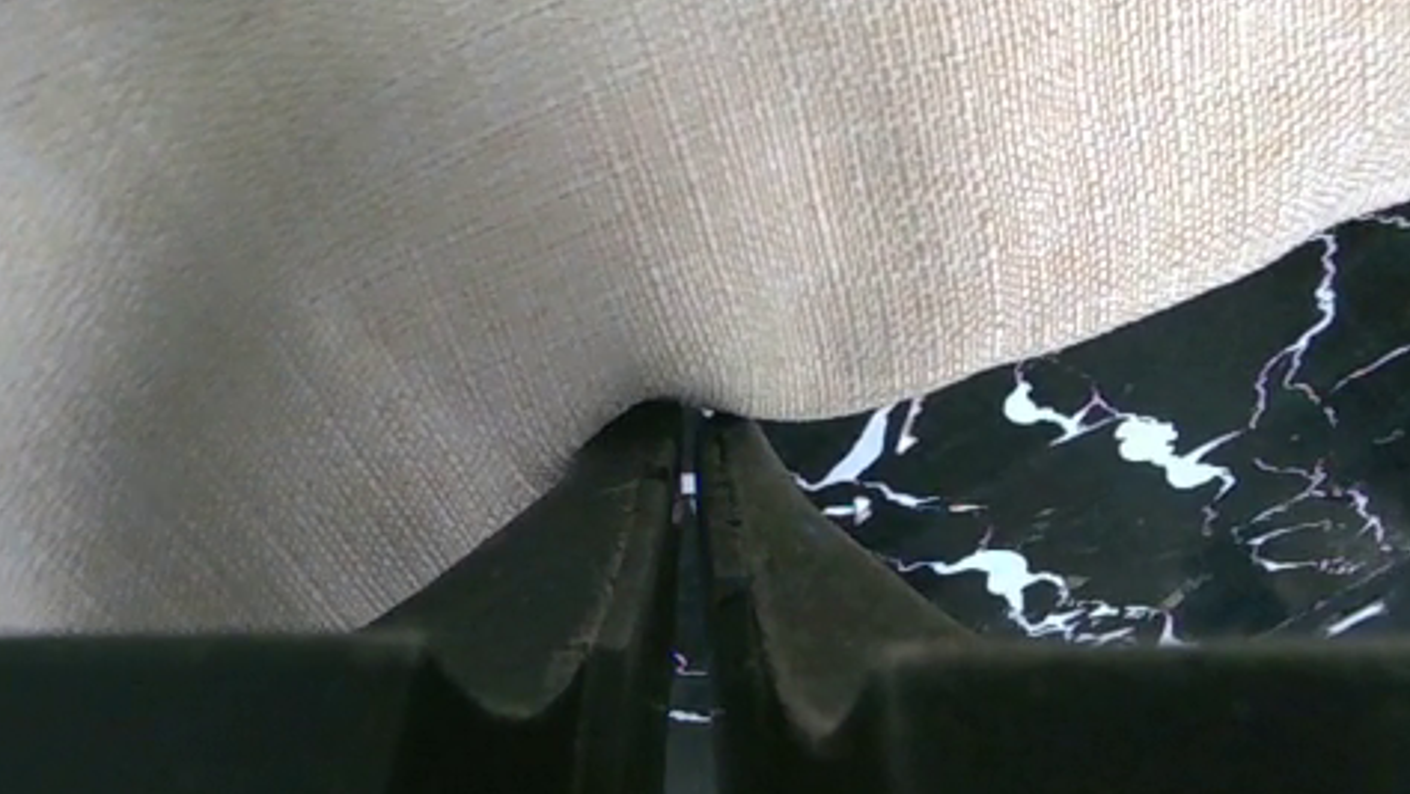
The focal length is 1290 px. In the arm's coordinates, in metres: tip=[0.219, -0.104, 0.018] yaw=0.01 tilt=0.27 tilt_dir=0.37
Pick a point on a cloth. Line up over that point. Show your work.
Cloth: pixel (310, 1)
Where the gripper would land: (678, 395)
Offset right in the picture ≈ -0.029 m
Offset up in the picture ≈ 0.059 m
Picture right, in the arm's axes = (cos(yaw), sin(yaw)) = (cos(0.01), sin(0.01)) = (1.000, 0.010)
Picture up, in the arm's axes = (-sin(yaw), cos(yaw)) = (-0.010, 1.000)
Move = offset right × picture right + offset up × picture up = -0.029 × (1.000, 0.010) + 0.059 × (-0.010, 1.000) = (-0.030, 0.059) m
New position = tip + move = (0.219, -0.104) + (-0.030, 0.059) = (0.189, -0.045) m
Distance to move = √((-0.030)² + 0.059²) = 0.066 m
Lined up before moving (within 0.02 m)? 0.066 ≥ 0.02, so no
